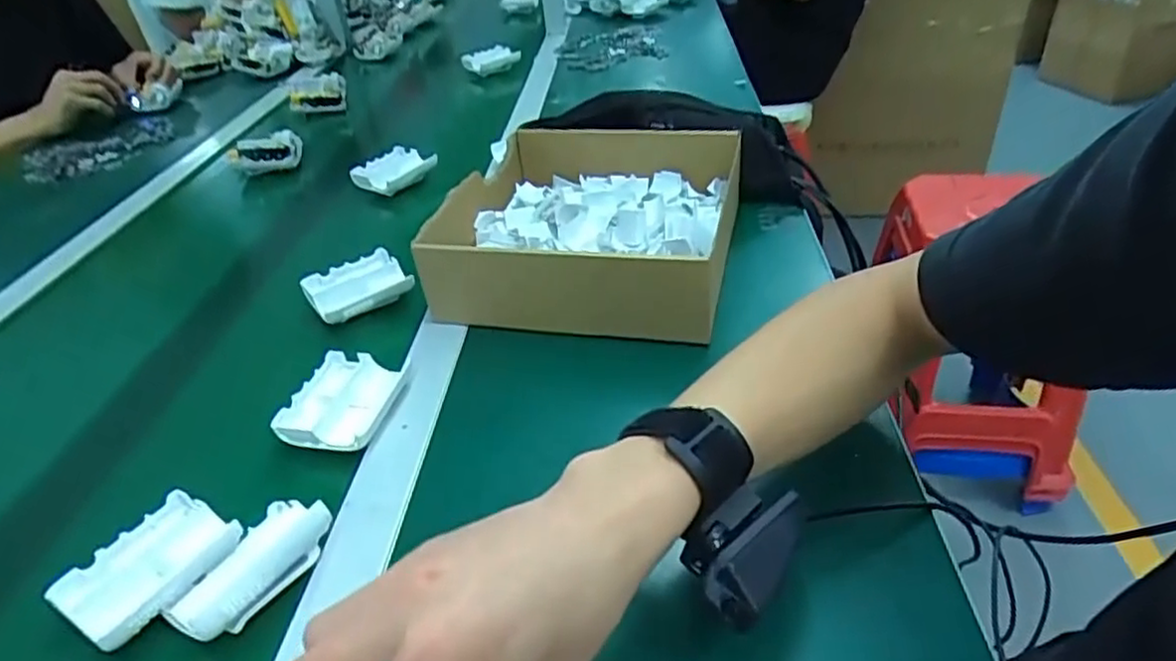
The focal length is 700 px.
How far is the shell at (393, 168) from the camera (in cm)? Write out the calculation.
Opposite edges: (363, 189), (434, 153)
Actual span ≈ 9.4 cm
Span in pixels = √((434 − 363)² + (189 − 153)²) = 80 px
Depth = focal length × actual span ÷ span in pixels = 700 × 9.4 ÷ 80 = 82.2 cm
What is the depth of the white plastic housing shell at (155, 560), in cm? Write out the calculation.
Opposite edges: (74, 626), (213, 511)
Actual span ≈ 10.0 cm
Span in pixels = √((213 − 74)² + (626 − 511)²) = 180 px
Depth = focal length × actual span ÷ span in pixels = 700 × 10.0 ÷ 180 = 38.9 cm
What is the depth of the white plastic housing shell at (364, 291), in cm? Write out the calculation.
Opposite edges: (309, 305), (402, 268)
Actual span ≈ 8.6 cm
Span in pixels = √((402 − 309)² + (305 − 268)²) = 100 px
Depth = focal length × actual span ÷ span in pixels = 700 × 8.6 ÷ 100 = 60.2 cm
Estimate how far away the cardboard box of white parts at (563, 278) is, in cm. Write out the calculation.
Opposite edges: (414, 237), (730, 244)
Actual span ≈ 28.4 cm
Span in pixels = √((730 − 414)² + (244 − 237)²) = 316 px
Depth = focal length × actual span ÷ span in pixels = 700 × 28.4 ÷ 316 = 62.9 cm
